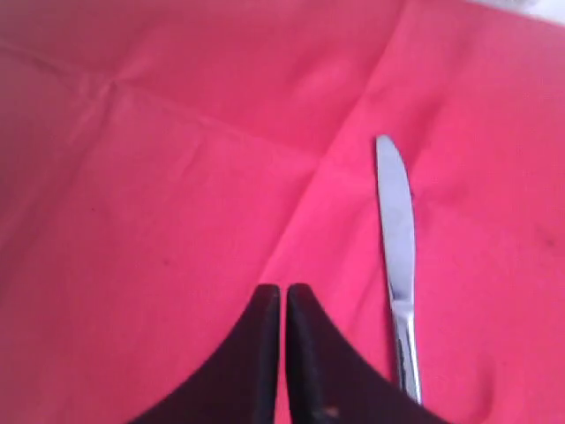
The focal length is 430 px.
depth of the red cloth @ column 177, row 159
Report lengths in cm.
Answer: I'd estimate 27.3cm.
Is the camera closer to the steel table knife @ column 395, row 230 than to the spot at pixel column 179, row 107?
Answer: Yes
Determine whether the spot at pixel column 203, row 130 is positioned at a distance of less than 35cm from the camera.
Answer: Yes
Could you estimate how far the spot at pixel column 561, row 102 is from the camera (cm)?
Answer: That's 24.9cm.
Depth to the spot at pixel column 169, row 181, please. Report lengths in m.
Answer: The depth is 0.269m.
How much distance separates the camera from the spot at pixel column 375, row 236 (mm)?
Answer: Looks like 242mm.
